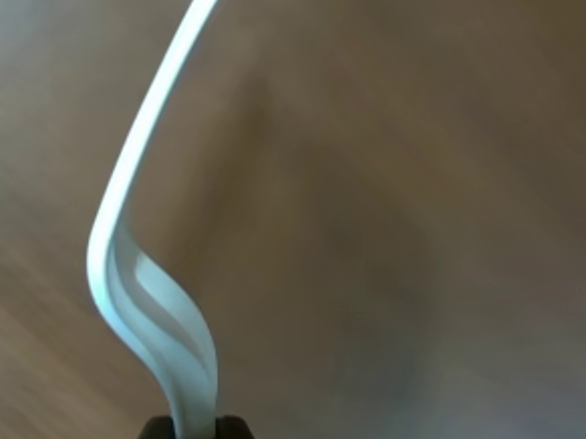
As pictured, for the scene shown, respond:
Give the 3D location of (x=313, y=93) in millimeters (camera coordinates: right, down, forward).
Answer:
(4, -27, 140)

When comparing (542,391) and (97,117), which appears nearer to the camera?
(97,117)

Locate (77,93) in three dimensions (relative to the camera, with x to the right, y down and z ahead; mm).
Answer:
(-43, -25, 127)

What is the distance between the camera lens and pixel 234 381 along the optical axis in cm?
14.4

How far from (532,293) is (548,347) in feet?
0.047

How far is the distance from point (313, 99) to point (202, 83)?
24mm

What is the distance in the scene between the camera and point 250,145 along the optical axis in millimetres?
138

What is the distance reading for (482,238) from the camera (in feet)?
0.511

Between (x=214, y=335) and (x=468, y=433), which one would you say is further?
(x=468, y=433)

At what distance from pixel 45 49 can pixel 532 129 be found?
0.108 metres

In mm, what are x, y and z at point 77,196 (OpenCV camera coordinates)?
(-44, -5, 130)

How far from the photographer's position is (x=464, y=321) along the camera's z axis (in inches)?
6.18

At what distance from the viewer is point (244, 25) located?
0.135 m

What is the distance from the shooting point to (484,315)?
0.158 m

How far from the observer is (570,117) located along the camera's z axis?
0.518 ft

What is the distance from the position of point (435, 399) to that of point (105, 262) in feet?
0.272

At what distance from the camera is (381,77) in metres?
0.144

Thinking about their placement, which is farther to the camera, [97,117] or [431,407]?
[431,407]

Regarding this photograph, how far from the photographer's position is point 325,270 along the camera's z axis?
0.479 ft

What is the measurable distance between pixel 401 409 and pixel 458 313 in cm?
2.6

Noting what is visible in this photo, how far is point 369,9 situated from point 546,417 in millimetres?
105
